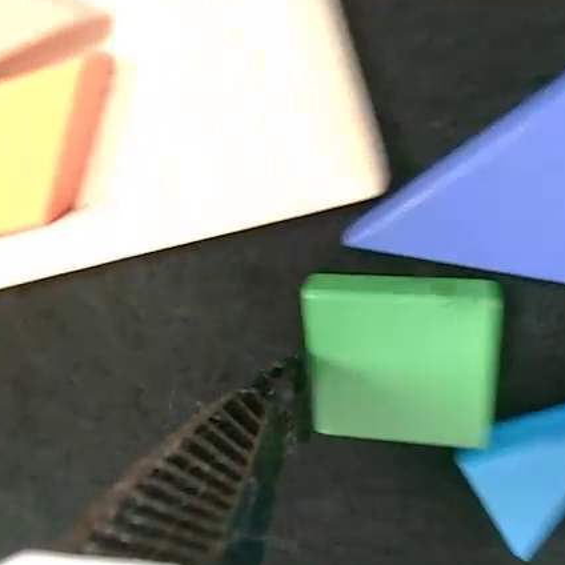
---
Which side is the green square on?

right

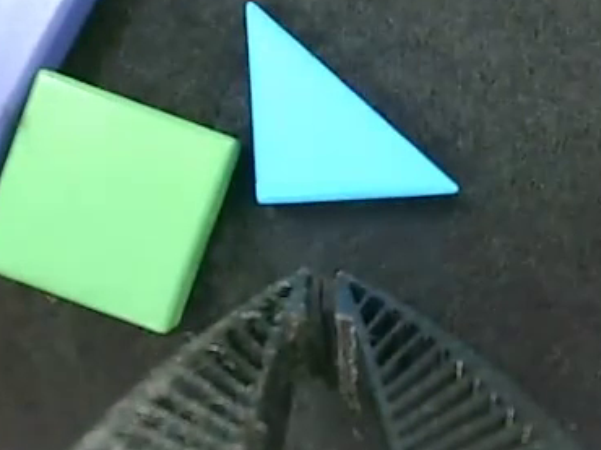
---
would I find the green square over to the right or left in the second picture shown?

left

